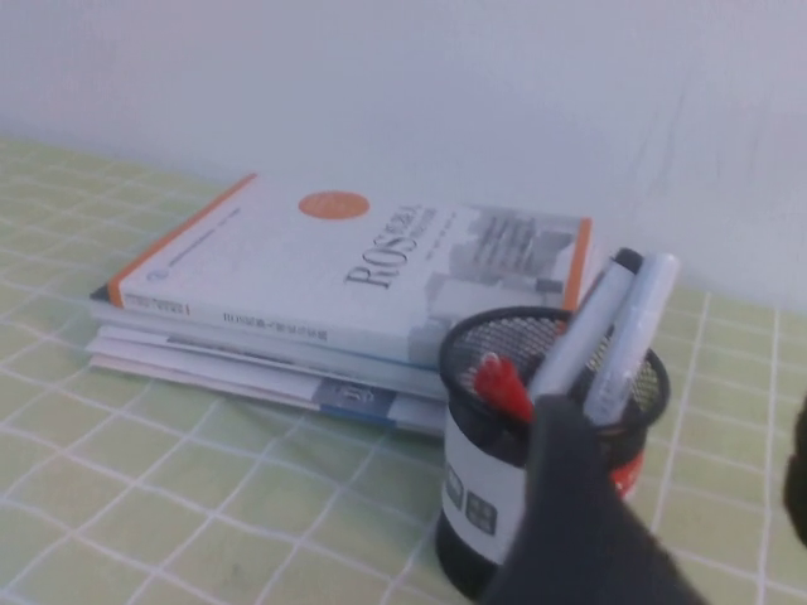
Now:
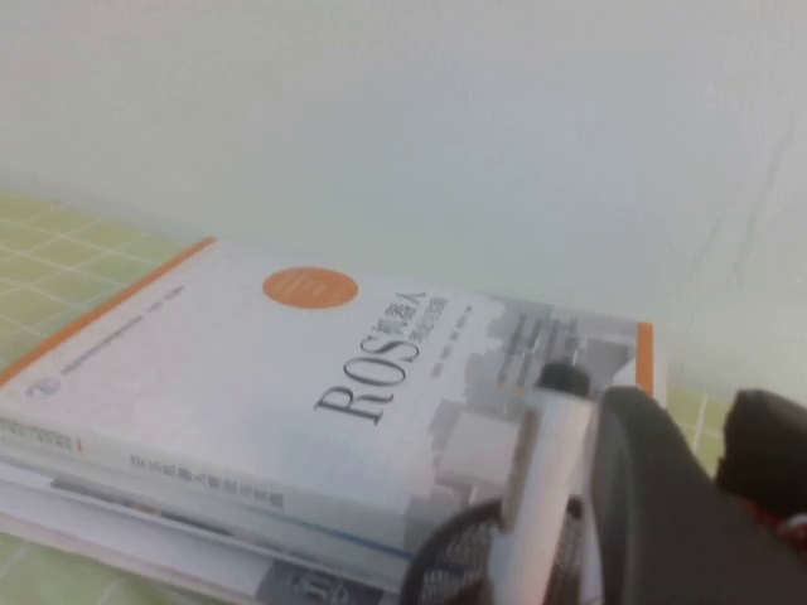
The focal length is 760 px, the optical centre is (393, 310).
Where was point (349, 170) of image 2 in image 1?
[359, 115]
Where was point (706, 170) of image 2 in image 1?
[634, 99]
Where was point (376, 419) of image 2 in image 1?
[387, 285]
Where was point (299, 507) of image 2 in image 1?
[338, 339]
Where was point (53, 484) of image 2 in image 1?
[169, 340]
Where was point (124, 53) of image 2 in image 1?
[169, 28]
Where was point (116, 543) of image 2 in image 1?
[216, 374]
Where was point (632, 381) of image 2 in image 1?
[570, 256]
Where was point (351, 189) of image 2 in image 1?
[361, 130]
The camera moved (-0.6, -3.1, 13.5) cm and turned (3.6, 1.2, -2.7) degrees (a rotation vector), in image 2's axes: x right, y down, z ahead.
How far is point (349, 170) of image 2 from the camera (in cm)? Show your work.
In image 1: (359, 115)
Lens distortion: small
Corrected for the turn = (359, 115) rotated by (-3.6, -1.2, 2.7) degrees = (352, 163)
Disparity in y = 163 - 170 = -7 px, too small to triangulate
Depth by eye ≈ 52.0 cm
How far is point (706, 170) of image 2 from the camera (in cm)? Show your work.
In image 1: (634, 99)
Lens distortion: small
Corrected for the turn = (634, 99) rotated by (-3.6, -1.2, 2.7) degrees = (622, 162)
Disparity in x = 622 - 706 = -84 px
Pixels from centre = 622 - 393 = 229 px
Depth = (focal length × move right - pixels from centre × move ahead) / disparity = (760 × (-0.6) - 229 × 13.5) / (-84) = (-456 - 3091.5) / (-84) = -3547.5 / (-84) = 42.2 cm
